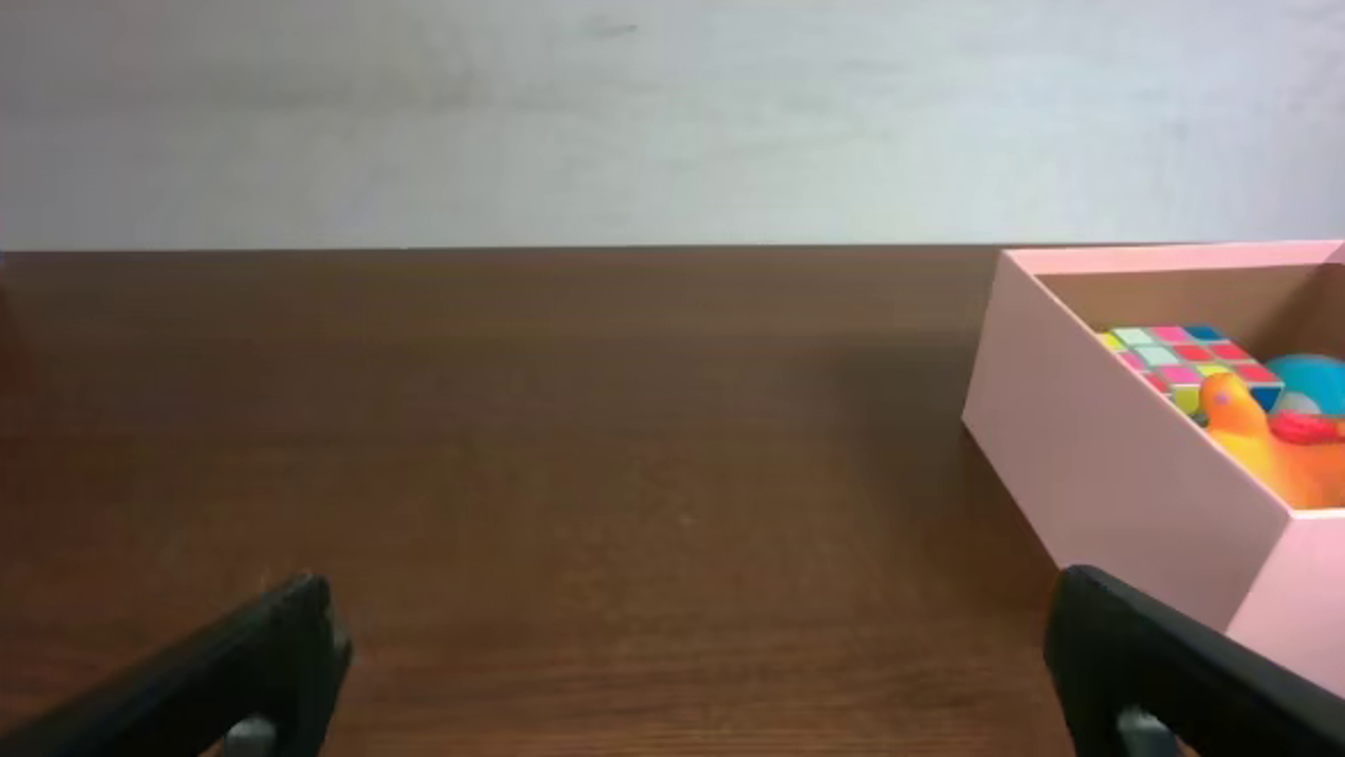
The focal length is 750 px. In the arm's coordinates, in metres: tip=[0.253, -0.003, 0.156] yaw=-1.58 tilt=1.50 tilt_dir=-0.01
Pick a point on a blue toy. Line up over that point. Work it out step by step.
Blue toy: pixel (1323, 380)
Going straight down, the gripper lands: below the image
Gap right in the image ≈ 0.294 m
Gap up in the image ≈ 0.225 m
Image right, in the arm's axes = (cos(yaw), sin(yaw)) = (cos(-1.58), sin(-1.58)) = (-0.009, -1.000)
Image up, in the arm's axes = (-sin(yaw), cos(yaw)) = (1.000, -0.009)
Move = gap right × image right + gap up × image up = 0.294 × (-0.009, -1.000) + 0.225 × (1.000, -0.009) = (0.222, -0.296) m
Goal = tip + move = (0.253, -0.003) + (0.222, -0.296) = (0.475, -0.299) m
Distance to move = √(0.222² + (-0.296)²) = 0.370 m
Lined up to begin with (within 0.02 m)? 0.370 ≥ 0.02, so no
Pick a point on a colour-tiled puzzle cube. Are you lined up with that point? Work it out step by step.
Colour-tiled puzzle cube: pixel (1174, 355)
Going straight down, the gripper lands: below the image
Gap right in the image ≈ 0.237 m
Gap up in the image ≈ 0.248 m
Image right, in the arm's axes = (cos(yaw), sin(yaw)) = (cos(-1.58), sin(-1.58)) = (-0.009, -1.000)
Image up, in the arm's axes = (-sin(yaw), cos(yaw)) = (1.000, -0.009)
Move = gap right × image right + gap up × image up = 0.237 × (-0.009, -1.000) + 0.248 × (1.000, -0.009) = (0.246, -0.239) m
Goal = tip + move = (0.253, -0.003) + (0.246, -0.239) = (0.499, -0.242) m
Distance to move = √(0.246² + (-0.239)²) = 0.343 m
Lined up (within 0.02 m)? 0.343 ≥ 0.02, so no
